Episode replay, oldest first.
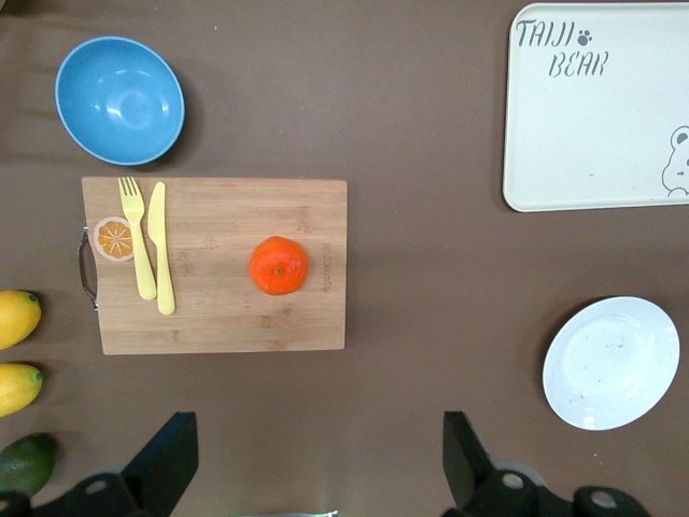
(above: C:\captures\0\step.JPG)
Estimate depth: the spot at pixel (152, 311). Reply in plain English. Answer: It's 55.6 cm away.
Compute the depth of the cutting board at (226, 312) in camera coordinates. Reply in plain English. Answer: Close to 56.8 cm.
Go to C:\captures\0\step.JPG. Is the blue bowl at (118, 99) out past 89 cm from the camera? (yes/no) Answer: No
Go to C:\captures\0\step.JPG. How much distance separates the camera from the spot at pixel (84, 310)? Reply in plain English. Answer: The spot at pixel (84, 310) sits about 55.9 cm away.
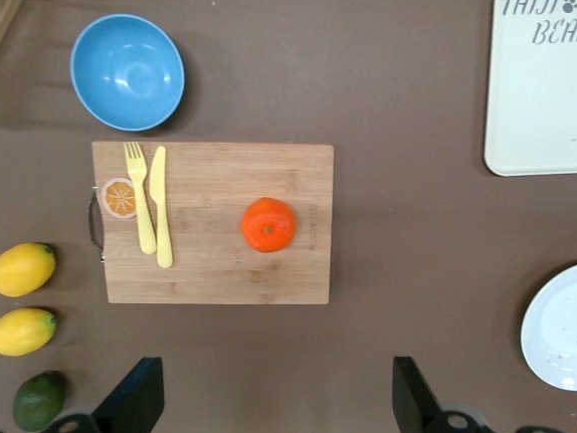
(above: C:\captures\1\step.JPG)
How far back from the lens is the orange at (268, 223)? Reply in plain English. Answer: 50.2 cm.
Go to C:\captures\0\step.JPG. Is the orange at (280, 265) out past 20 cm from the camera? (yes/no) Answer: Yes
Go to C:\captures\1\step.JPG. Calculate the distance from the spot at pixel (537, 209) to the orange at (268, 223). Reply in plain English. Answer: Roughly 40.8 cm.
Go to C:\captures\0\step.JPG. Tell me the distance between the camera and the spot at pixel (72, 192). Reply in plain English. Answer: 52.3 cm, roughly.
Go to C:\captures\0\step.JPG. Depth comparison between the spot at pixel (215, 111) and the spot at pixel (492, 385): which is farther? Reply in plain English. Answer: The spot at pixel (492, 385) is the farther one.
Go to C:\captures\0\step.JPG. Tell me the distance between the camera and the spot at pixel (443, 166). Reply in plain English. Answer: Around 56.9 cm.
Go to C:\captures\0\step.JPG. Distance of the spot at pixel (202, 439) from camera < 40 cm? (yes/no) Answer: No
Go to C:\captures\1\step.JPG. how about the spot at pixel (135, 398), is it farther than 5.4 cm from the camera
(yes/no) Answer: Yes
